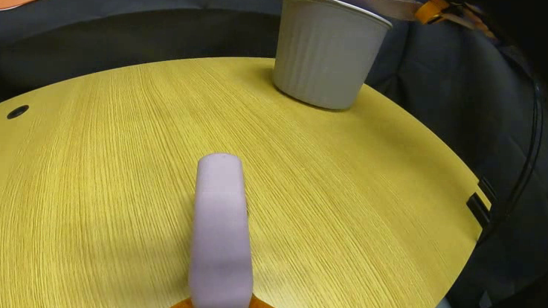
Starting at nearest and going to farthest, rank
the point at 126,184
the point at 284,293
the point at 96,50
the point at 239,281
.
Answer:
the point at 239,281, the point at 284,293, the point at 126,184, the point at 96,50

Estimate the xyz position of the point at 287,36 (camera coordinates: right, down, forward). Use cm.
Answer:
(3.3, -21.7, 34.4)

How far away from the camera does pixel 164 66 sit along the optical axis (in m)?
0.475

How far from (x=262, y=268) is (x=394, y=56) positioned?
105.1 cm

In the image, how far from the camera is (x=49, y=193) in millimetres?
164

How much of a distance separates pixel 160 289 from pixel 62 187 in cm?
16.7

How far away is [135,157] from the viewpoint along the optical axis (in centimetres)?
23.2

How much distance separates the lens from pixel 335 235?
8.44 inches

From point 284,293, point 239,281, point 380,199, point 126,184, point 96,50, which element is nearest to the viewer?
point 239,281

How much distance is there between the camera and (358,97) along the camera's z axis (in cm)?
54.0

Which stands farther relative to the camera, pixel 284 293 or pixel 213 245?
pixel 284 293

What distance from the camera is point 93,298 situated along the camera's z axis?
10.6 centimetres

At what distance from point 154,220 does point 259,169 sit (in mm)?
128

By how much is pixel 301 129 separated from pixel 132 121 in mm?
239

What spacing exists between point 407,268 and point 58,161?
0.427m

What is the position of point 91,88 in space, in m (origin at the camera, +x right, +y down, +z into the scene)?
(-0.340, -0.172, 0.354)

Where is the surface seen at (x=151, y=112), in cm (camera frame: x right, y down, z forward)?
(-17.1, -7.5, 30.8)

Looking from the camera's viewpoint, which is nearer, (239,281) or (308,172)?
(239,281)

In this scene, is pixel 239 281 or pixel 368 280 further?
pixel 368 280

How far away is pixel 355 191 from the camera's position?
271 millimetres

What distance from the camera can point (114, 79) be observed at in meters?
0.397

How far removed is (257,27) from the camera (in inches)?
23.26

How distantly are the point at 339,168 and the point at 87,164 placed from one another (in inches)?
11.93
